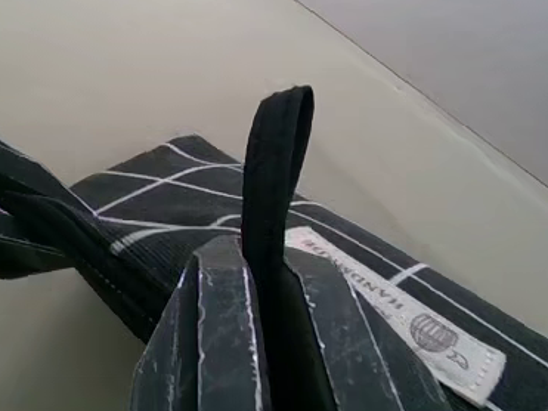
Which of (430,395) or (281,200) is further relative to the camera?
(281,200)

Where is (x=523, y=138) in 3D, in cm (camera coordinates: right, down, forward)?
(10.2, -2.8, 25.1)

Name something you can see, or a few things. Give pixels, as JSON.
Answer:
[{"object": "small white label", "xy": [399, 317]}]

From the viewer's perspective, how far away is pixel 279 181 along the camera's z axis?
3.42 inches

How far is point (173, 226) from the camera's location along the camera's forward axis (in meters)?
0.140

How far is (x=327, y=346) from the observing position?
0.219 feet

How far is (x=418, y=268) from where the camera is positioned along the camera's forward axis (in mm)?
152

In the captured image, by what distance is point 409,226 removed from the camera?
0.732 ft

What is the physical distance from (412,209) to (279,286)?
0.157m

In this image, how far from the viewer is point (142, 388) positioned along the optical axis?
0.204ft

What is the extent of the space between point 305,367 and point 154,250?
0.061m

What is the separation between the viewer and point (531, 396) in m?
0.133

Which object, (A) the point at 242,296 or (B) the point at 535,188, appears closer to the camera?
(A) the point at 242,296

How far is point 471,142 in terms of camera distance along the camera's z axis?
0.249 m

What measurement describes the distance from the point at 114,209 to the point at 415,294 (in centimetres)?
8.1

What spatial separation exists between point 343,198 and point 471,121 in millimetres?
70

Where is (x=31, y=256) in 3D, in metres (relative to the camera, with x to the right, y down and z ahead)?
(-0.056, 0.012, 0.129)
